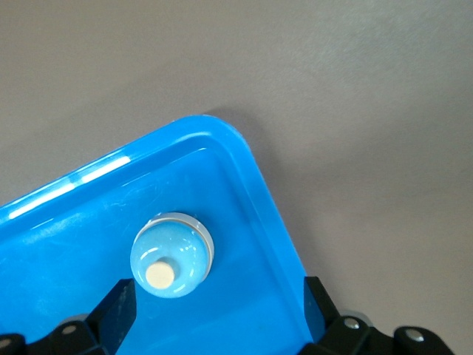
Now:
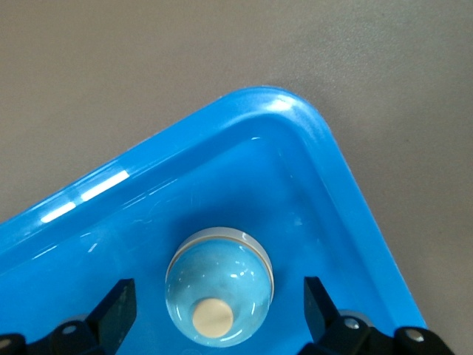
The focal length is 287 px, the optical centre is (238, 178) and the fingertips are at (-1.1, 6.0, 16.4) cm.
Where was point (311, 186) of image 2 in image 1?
[239, 190]
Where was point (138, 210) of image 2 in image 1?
[116, 196]
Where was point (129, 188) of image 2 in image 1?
[112, 178]
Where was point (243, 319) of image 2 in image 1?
[183, 278]
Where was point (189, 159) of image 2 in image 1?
[153, 161]
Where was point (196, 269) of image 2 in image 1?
[153, 242]
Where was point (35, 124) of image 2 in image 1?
[42, 125]
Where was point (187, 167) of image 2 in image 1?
[153, 167]
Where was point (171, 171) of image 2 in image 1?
[140, 170]
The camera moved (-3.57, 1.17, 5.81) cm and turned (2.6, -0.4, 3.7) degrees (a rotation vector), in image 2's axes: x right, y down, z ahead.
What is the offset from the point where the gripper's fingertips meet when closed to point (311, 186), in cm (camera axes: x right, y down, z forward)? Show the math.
In image 1: (239, 190)
Lens distortion: small
Without the rotation = (239, 190) rotated by (-2.6, 0.4, -3.7) degrees = (242, 203)
Disparity in x = 242 - 311 = -69 px
Pixels from centre = 242 - 238 = 4 px
Depth = (focal length * move right - pixels from centre * move ahead) / disparity = (287 * (-3.57) - 4 * 5.81) / (-69) = (-1024.59 - 23.24) / (-69) = -1047.83 / (-69) = 15.2 cm
Right of the camera = (x - centre x) * depth / focal length = (311 - 238) * 15.2 / 287 = 3.9 cm
Down from the camera = (y - centre y) * depth / focal length = (186 - 178) * 15.2 / 287 = 0.4 cm
From the fingertips = (right, down, depth) - fingertips = (3.9, 0.4, 15.2) - (-1.1, 6.0, 16.4) = (5.0, -5.6, -1.2) cm
Between the fingers? no
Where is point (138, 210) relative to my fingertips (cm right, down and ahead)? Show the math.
In image 1: (116, 196)
Lens distortion: small
Without the rotation = (116, 196) rotated by (-2.6, 0.4, -3.7) degrees = (120, 217)
Disparity in x = 120 - 138 = -18 px
Pixels from centre = 120 - 238 = -118 px
Depth = (focal length * move right - pixels from centre * move ahead) / disparity = (287 * (-3.57) - (-118) * 5.81) / (-18) = (-1024.59 - (-685.58)) / (-18) = -339.01 / (-18) = 18.8 cm
Right of the camera = (x - centre x) * depth / focal length = (138 - 238) * 18.8 / 287 = -6.6 cm
Down from the camera = (y - centre y) * depth / focal length = (210 - 178) * 18.8 / 287 = 2.1 cm
From the fingertips = (right, down, depth) - fingertips = (-6.6, 2.1, 18.8) - (-1.1, 6.0, 16.4) = (-5.5, -3.9, 2.4) cm
Between the fingers? no
